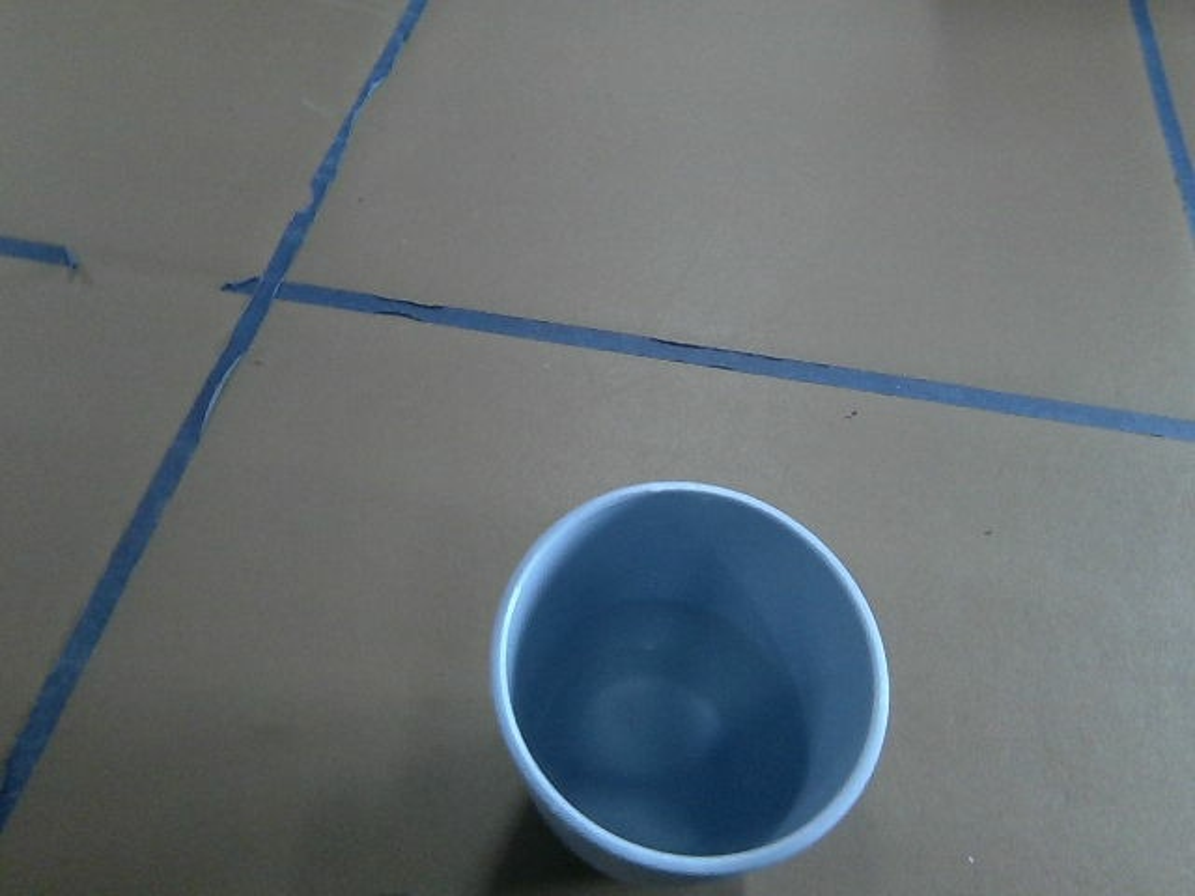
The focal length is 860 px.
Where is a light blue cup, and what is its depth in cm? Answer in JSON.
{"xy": [691, 671], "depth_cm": 25.2}
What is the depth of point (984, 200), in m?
0.400
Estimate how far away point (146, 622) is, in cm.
27.7
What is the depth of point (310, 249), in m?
0.369
